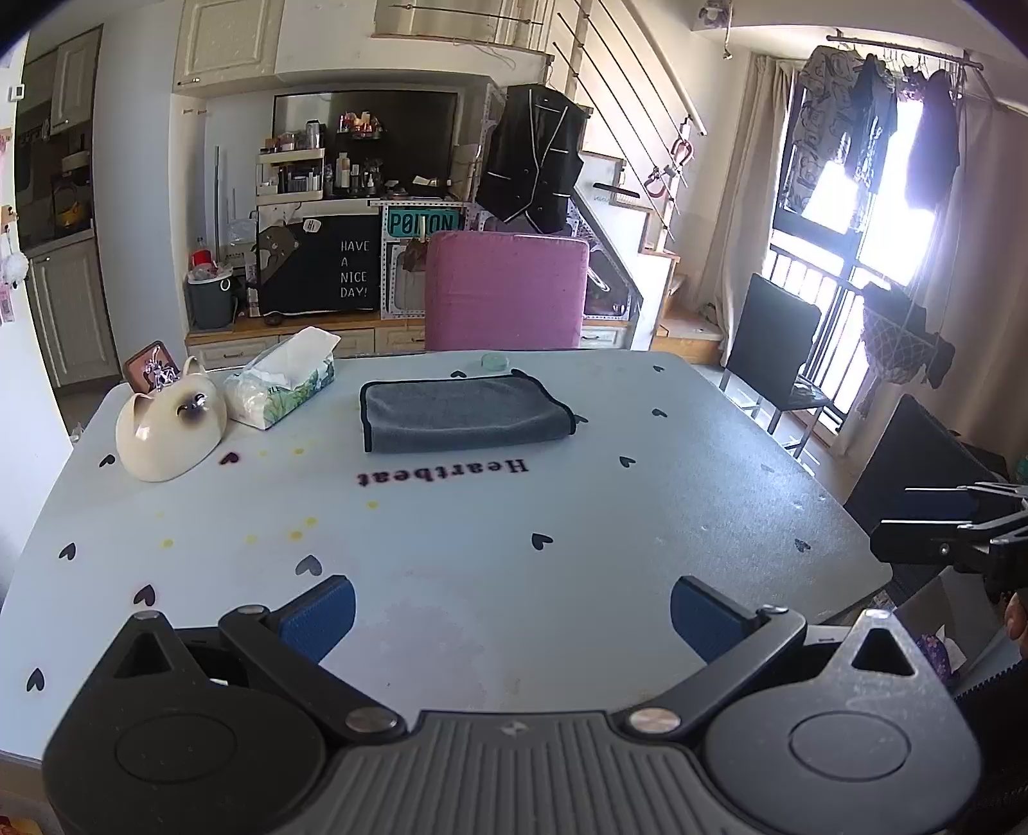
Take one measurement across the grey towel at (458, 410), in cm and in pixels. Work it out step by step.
True size ~ 29.7 cm
Opposite edges: (360, 420), (560, 401)
Size in the image = sqrt((560 - 360)**2 + (420 - 401)**2) = 201 px
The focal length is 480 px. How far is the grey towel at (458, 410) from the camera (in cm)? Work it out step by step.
Distance from the camera = focal length * true size / size in the image = 480 * 29.7 / 201 = 70.9 cm
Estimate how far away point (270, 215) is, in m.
1.770
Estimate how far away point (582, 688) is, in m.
0.389
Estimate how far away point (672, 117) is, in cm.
188.6
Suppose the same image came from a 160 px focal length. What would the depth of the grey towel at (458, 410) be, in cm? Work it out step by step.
Distance from the camera = focal length * true size / size in the image = 160 * 29.7 / 201 = 23.6 cm
